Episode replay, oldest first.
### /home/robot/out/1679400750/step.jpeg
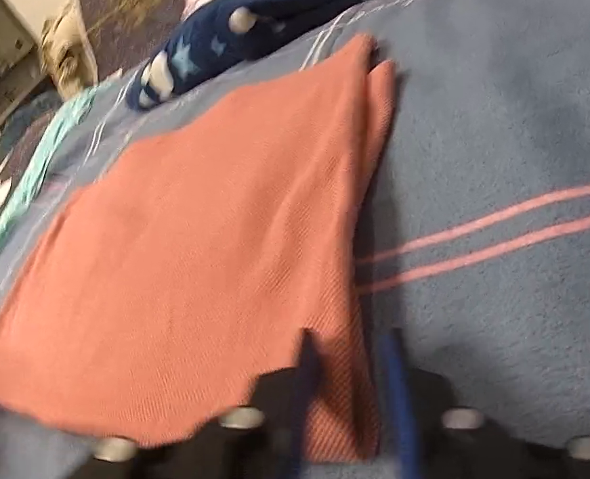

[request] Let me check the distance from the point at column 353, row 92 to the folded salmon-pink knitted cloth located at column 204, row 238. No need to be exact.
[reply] about 4 inches
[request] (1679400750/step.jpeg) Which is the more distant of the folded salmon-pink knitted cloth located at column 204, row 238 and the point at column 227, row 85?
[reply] the point at column 227, row 85
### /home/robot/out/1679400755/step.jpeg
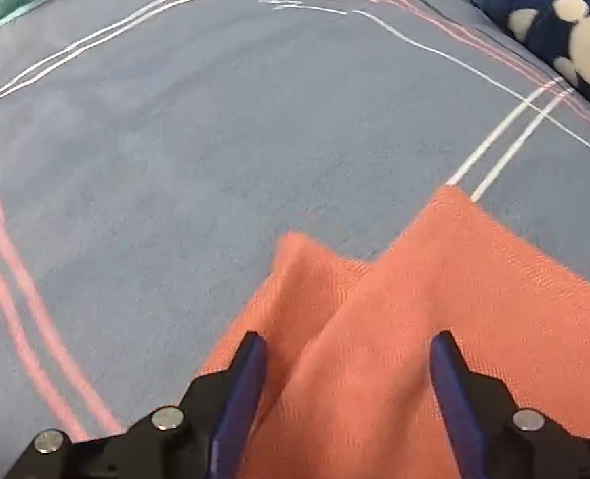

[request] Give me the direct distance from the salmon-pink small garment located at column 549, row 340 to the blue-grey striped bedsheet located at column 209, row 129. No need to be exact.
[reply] about 7 inches
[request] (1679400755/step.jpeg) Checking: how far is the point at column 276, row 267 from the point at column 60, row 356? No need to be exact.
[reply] about 4 inches
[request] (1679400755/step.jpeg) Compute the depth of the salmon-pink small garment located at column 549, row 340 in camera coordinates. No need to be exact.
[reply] about 6 inches
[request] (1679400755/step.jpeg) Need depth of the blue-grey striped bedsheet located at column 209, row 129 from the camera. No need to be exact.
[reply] about 8 inches
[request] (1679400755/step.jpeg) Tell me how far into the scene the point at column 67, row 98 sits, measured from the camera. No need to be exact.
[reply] about 9 inches
